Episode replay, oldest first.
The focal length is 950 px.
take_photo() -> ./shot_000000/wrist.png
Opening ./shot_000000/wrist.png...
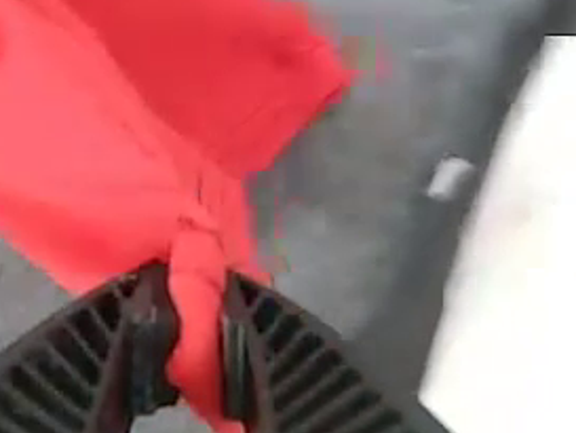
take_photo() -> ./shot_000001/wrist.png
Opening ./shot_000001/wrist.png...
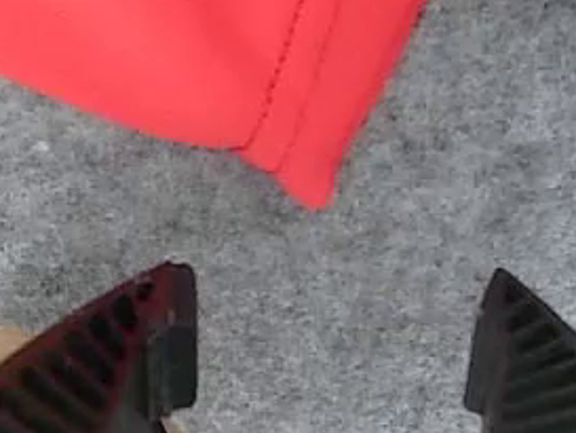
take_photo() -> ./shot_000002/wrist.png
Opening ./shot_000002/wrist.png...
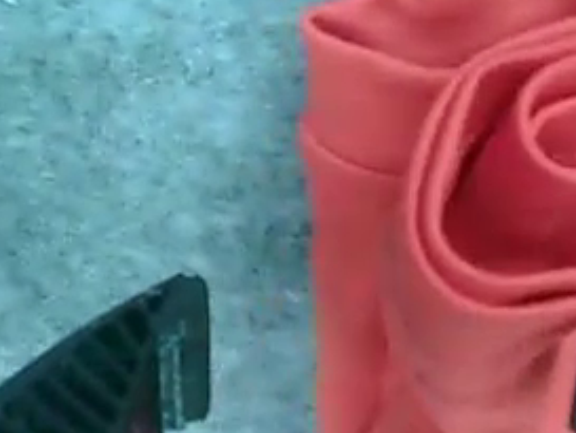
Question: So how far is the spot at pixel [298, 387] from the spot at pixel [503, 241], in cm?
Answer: 7.3

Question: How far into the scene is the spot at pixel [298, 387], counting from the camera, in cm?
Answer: 18.6

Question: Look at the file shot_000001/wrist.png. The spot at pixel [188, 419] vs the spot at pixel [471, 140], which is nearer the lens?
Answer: spot at pixel [471, 140]

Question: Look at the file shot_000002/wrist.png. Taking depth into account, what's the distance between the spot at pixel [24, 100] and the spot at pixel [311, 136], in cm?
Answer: 4.8

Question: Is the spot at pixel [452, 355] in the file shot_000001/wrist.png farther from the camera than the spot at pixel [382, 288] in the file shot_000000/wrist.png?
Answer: No

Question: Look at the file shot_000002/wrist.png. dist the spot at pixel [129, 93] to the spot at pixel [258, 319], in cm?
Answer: 5.1

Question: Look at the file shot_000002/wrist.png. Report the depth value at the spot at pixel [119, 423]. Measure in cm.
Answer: 10.4

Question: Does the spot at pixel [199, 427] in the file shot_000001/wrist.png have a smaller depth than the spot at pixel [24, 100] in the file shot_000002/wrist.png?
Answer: No

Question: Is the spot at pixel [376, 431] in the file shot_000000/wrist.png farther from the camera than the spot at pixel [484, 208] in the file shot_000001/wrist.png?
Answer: No

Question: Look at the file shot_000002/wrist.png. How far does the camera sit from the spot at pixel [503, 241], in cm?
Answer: 12.5

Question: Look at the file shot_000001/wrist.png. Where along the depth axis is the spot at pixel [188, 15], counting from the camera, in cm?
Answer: 15.7

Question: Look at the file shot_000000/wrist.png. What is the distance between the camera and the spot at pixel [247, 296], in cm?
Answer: 13.3

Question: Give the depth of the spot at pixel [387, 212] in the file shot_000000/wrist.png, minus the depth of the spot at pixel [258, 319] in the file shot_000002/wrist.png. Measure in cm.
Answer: 14.6

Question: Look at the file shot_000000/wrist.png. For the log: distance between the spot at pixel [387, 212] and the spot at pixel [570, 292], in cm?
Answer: 6.7

